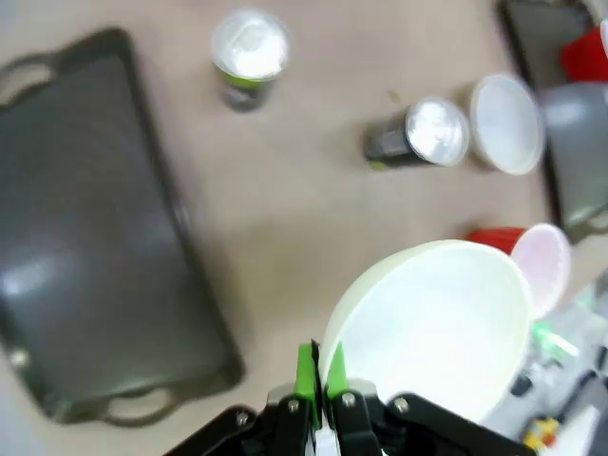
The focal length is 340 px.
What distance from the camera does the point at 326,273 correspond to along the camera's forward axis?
1.177ft

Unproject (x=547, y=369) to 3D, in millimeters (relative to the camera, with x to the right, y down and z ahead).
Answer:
(558, 310, 603)

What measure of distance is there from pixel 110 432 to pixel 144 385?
0.363 feet

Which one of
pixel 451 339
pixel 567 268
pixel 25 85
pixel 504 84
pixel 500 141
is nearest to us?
pixel 451 339

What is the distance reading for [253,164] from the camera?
329 mm

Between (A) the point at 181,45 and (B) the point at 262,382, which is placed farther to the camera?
(B) the point at 262,382

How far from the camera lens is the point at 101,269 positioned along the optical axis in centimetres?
31.3

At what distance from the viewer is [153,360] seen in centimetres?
33.6

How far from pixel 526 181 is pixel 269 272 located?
354 millimetres

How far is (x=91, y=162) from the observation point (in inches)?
11.61

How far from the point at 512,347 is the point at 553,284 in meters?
0.22

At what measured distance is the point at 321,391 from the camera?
0.414 feet

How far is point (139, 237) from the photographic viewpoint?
1.034 feet

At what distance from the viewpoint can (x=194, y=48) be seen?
0.979 feet

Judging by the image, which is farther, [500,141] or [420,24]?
[500,141]

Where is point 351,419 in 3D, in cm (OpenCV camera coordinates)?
(1.5, 6.0, 9.9)

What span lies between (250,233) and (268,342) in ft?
0.40

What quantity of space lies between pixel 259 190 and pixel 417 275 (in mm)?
212

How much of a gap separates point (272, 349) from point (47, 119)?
0.35 metres

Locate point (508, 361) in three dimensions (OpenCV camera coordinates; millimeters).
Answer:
(112, 70, 156)

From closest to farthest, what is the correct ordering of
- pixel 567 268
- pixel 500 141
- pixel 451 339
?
pixel 451 339 < pixel 500 141 < pixel 567 268

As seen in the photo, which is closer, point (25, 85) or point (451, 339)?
point (451, 339)

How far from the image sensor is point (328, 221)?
35.1cm
